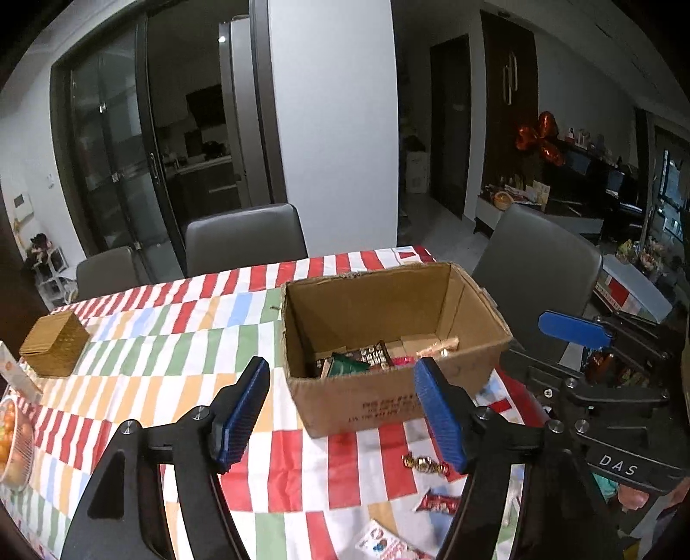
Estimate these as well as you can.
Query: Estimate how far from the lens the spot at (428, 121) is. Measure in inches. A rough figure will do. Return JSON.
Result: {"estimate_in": 110}
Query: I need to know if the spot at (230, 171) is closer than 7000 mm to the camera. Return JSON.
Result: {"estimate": true}
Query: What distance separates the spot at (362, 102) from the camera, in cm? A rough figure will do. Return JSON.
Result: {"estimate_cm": 103}
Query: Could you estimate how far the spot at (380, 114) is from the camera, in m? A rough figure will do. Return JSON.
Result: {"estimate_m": 1.08}
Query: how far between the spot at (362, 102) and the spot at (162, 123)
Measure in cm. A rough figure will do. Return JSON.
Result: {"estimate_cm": 308}
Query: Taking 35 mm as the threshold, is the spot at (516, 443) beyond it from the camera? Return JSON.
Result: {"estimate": true}
